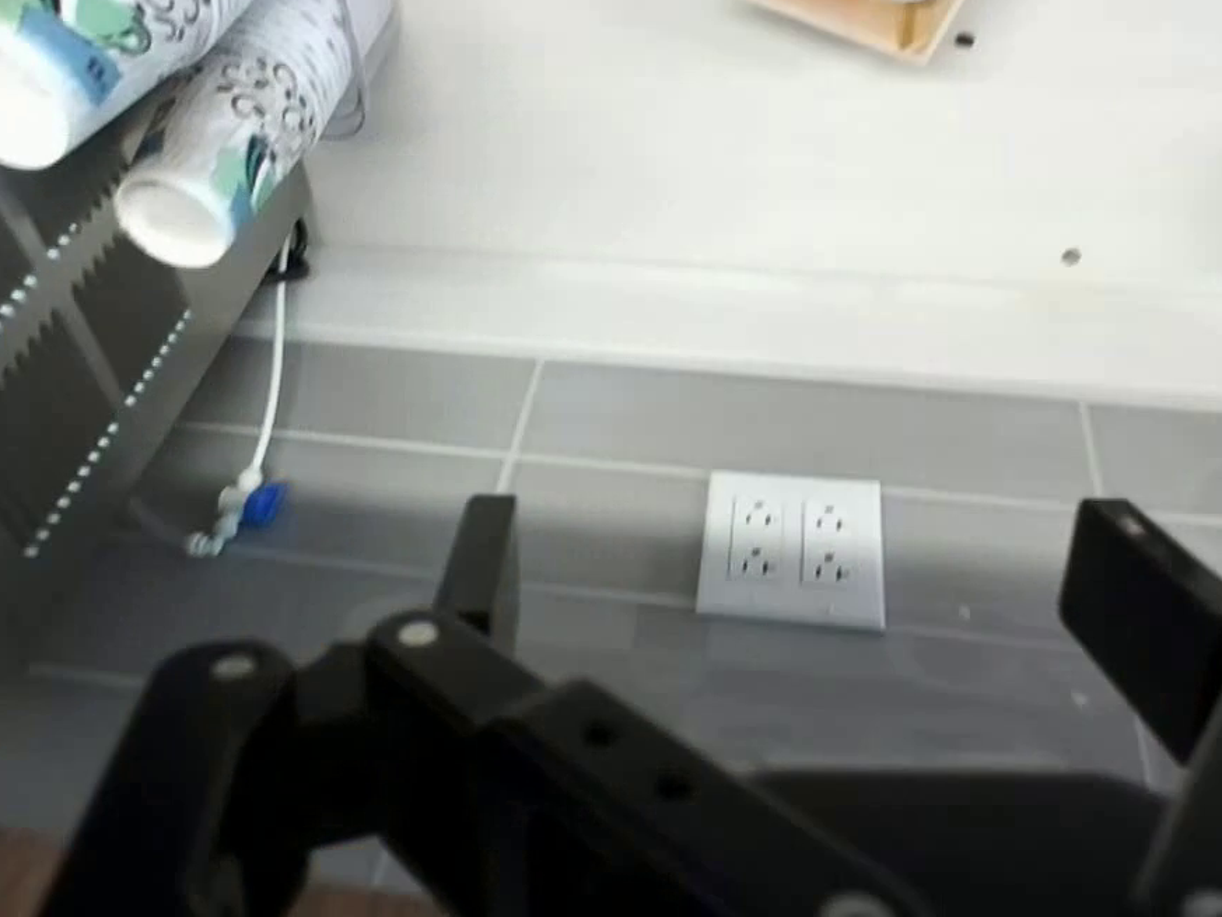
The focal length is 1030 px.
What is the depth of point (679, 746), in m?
0.090
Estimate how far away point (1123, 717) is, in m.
0.651
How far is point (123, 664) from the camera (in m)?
0.691
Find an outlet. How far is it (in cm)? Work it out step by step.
Pixel: (788, 546)
Edge pixels: (701, 544), (884, 556)
Size in pixels = √((884 - 701)² + (556 - 544)²) = 183 px
Real size ≈ 13.0 cm
Distance from the camera = focal length · real size / size in pixels = 1030 · 13.0 / 183 = 73.2 cm
